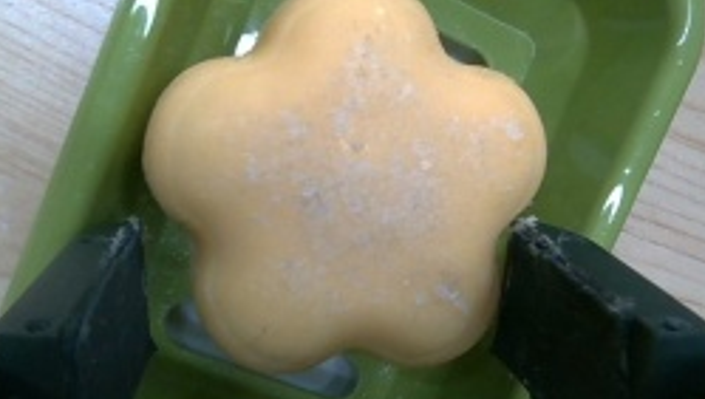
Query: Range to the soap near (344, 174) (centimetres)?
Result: It's roughly 7.7 cm from the lens.
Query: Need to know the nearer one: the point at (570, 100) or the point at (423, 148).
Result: That's the point at (423, 148).
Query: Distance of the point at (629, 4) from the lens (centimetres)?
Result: Roughly 12.0 cm.
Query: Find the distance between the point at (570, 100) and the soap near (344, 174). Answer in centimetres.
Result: Somewhere around 7.2 cm.
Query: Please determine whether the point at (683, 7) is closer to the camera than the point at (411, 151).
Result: no
